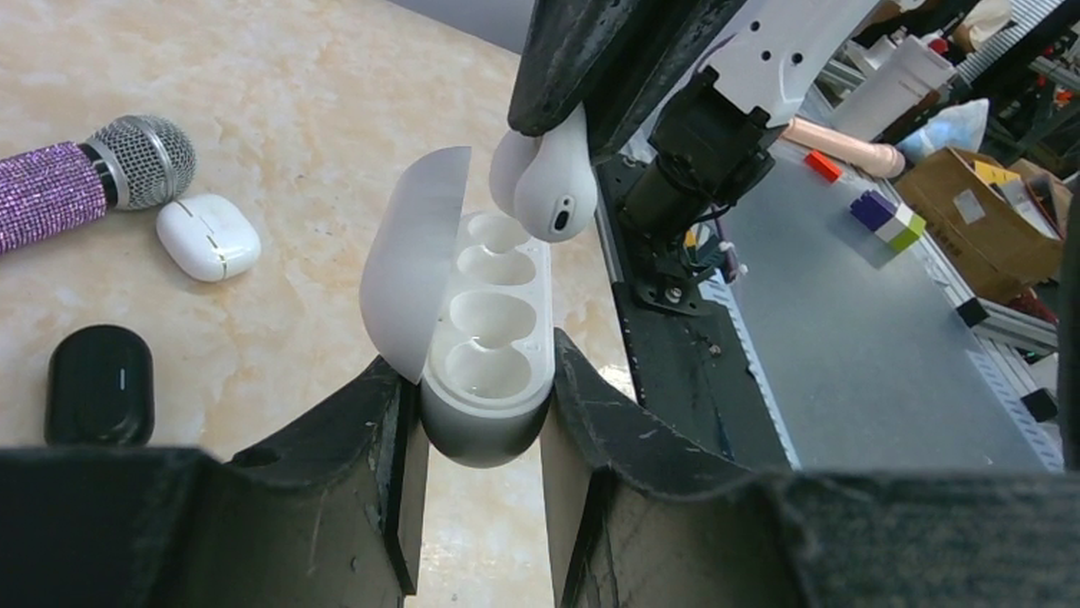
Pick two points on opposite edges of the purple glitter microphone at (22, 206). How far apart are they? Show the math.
Physical size ≈ 4.0 cm
Edges: (7, 158), (33, 241)
Apparent size = √((33 − 7)² + (241 − 158)²) = 87 px
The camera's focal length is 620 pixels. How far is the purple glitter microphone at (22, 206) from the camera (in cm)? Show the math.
Distance from the camera = focal length × physical size ÷ apparent size = 620 × 4.0 ÷ 87 = 28.5 cm
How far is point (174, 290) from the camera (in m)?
0.327
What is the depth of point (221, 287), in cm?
34.0
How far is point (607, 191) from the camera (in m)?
0.567
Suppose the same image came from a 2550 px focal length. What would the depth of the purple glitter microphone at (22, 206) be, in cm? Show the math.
Distance from the camera = focal length × physical size ÷ apparent size = 2550 × 4.0 ÷ 87 = 117.2 cm
